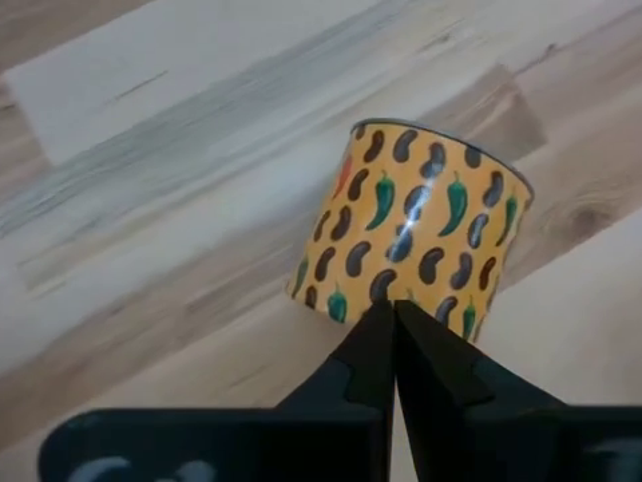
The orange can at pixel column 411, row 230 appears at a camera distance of 12.9 centimetres.
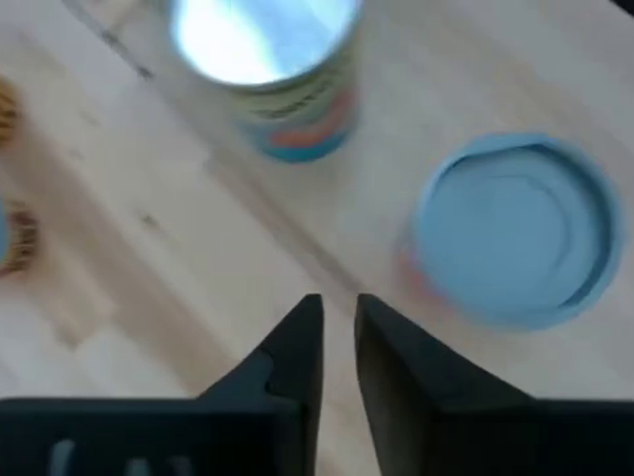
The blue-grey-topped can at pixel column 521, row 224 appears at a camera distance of 14.9 centimetres.
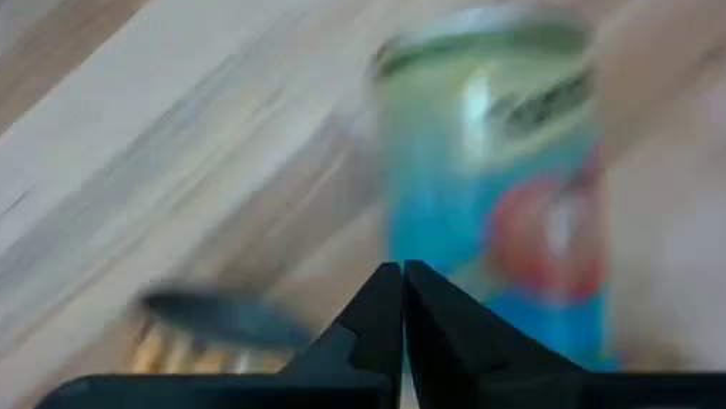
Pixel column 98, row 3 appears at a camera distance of 20.4 centimetres.
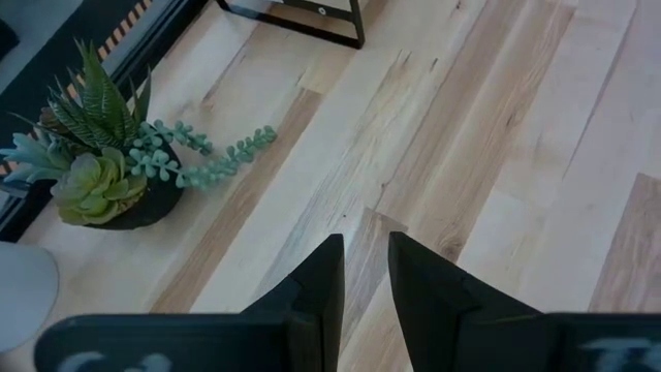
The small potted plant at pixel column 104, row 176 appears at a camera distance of 26.5 centimetres.
